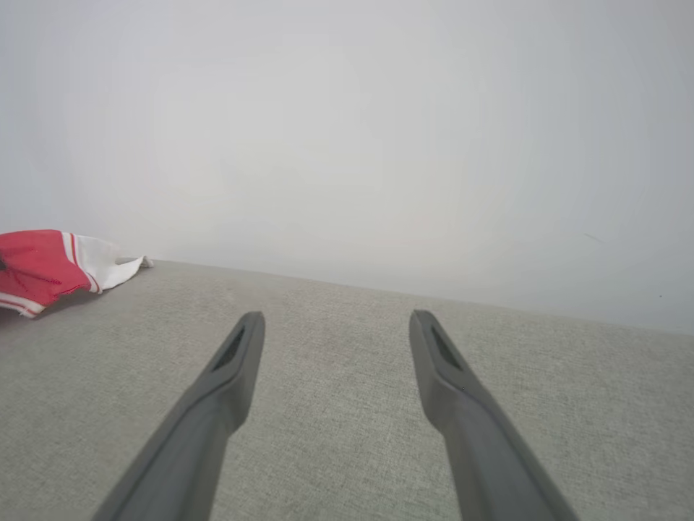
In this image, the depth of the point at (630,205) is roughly thirty-seven centimetres.
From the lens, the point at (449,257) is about forty-seven centimetres away.
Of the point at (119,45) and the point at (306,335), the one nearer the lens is the point at (306,335).
